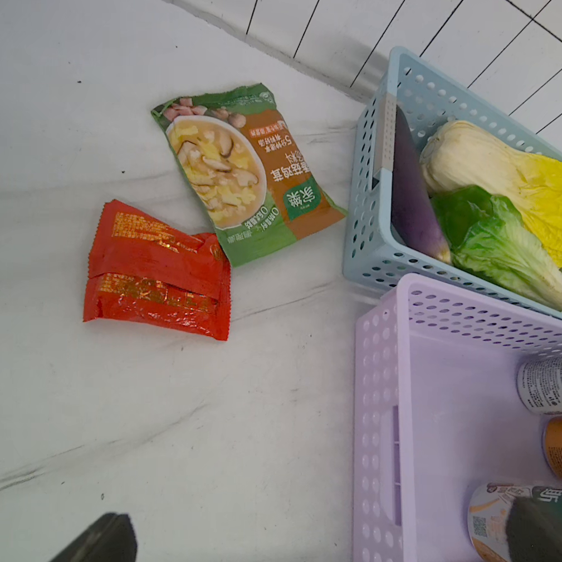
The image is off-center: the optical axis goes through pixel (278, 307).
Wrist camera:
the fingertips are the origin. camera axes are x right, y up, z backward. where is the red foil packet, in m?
[-0.091, 0.075, -0.161]
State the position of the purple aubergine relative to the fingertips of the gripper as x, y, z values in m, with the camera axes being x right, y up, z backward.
[0.110, 0.124, -0.242]
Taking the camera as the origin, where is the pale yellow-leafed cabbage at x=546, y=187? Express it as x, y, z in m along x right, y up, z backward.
[0.258, 0.120, -0.384]
